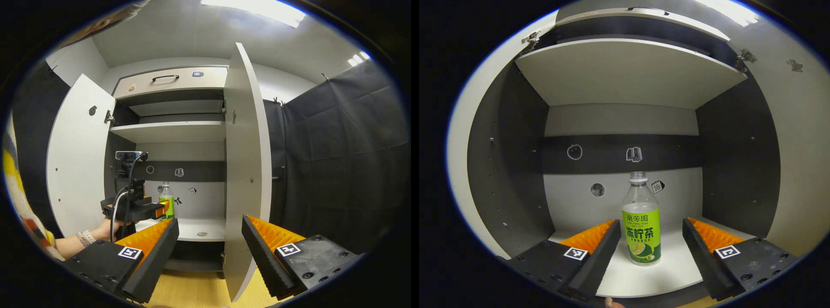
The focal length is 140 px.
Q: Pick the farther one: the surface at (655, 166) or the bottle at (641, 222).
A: the surface at (655, 166)
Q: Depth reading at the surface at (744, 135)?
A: around 8.7 inches
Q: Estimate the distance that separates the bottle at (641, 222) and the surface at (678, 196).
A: around 9.6 inches
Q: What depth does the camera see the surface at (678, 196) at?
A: around 14.9 inches
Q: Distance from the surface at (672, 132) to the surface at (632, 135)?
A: around 5.0 inches
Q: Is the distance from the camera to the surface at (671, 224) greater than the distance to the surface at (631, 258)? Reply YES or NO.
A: YES
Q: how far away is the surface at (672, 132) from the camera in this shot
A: around 15.6 inches
